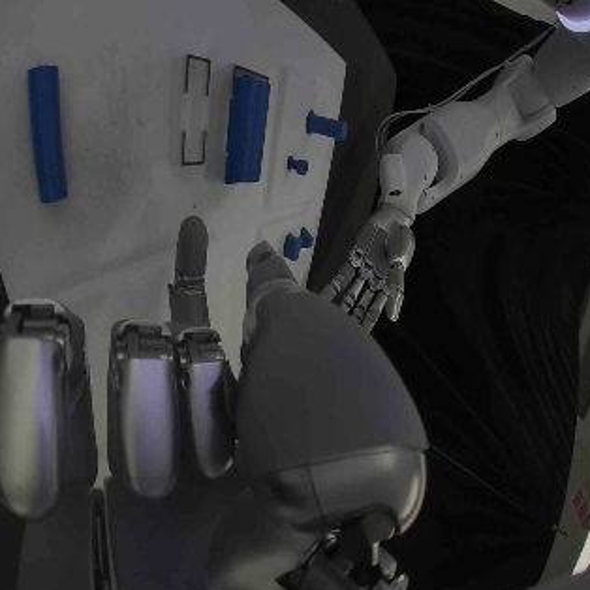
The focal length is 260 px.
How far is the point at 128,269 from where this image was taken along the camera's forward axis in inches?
5.47

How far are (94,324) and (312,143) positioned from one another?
0.271 m

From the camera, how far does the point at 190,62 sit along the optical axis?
119 mm

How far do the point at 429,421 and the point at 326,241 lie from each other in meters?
0.706

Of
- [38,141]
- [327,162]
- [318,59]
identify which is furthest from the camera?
[327,162]

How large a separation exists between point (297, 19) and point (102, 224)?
0.237 m

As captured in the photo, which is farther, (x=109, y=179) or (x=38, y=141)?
(x=109, y=179)

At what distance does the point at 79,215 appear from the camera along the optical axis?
99 mm

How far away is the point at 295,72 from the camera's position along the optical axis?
8.64 inches

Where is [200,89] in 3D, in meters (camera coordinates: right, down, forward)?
(-0.054, -0.105, 0.131)

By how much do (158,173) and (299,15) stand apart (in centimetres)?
20.0

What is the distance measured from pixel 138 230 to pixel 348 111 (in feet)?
1.174

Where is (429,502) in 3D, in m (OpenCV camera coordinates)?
(0.453, 0.510, 0.662)

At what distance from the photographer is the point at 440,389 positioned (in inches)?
33.23

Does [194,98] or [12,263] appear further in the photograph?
[194,98]

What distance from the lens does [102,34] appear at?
7.5cm

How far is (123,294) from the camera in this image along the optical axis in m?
0.128

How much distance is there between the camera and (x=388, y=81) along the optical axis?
51.9 centimetres

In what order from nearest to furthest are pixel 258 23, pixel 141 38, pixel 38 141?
pixel 38 141
pixel 141 38
pixel 258 23

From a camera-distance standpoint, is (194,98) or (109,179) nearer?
(109,179)

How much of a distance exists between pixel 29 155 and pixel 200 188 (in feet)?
0.383

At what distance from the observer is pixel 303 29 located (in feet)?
0.685

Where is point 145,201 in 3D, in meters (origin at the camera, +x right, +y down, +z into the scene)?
(-0.091, -0.048, 0.135)
